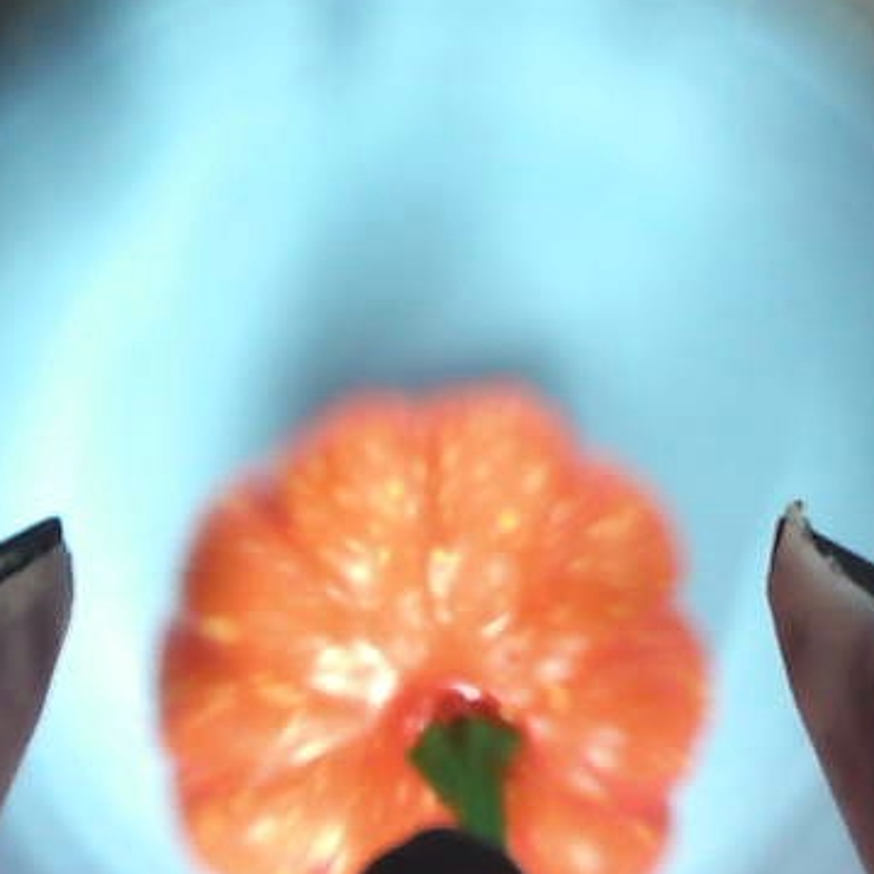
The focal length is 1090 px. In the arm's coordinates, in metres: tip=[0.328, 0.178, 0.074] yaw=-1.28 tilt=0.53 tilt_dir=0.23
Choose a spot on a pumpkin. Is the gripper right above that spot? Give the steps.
Pumpkin: pixel (441, 668)
Where the gripper would land: (422, 546)
Error right in the image ≈ 0.003 m
Error up in the image ≈ -0.015 m
Image right, in the arm's axes = (cos(yaw), sin(yaw)) = (cos(-1.28), sin(-1.28)) = (0.287, -0.958)
Image up, in the arm's axes = (-sin(yaw), cos(yaw)) = (0.958, 0.287)
Move = error right × image right + error up × image up = 0.003 × (0.287, -0.958) + (-0.015) × (0.958, 0.287) = (-0.014, -0.007) m
New position = tip + move = (0.328, 0.178) + (-0.014, -0.007) = (0.314, 0.171) m
Distance to move = √((-0.014)² + (-0.007)²) = 0.016 m
Lined up (within 0.02 m)? 0.016 < 0.02, so yes
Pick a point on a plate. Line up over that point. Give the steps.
Plate: pixel (429, 169)
Where the gripper would land: (422, 546)
Error right in the image ≈ 0.002 m
Error up in the image ≈ 0.064 m
Image right, in the arm's axes = (cos(yaw), sin(yaw)) = (cos(-1.28), sin(-1.28)) = (0.287, -0.958)
Image up, in the arm's axes = (-sin(yaw), cos(yaw)) = (0.958, 0.287)
Move = error right × image right + error up × image up = 0.002 × (0.287, -0.958) + 0.064 × (0.958, 0.287) = (0.062, 0.016) m
New position = tip + move = (0.328, 0.178) + (0.062, 0.016) = (0.390, 0.194) m
Distance to move = √(0.062² + 0.016²) = 0.064 m
Lined up to begin with (within 0.02 m)? 0.064 ≥ 0.02, so no
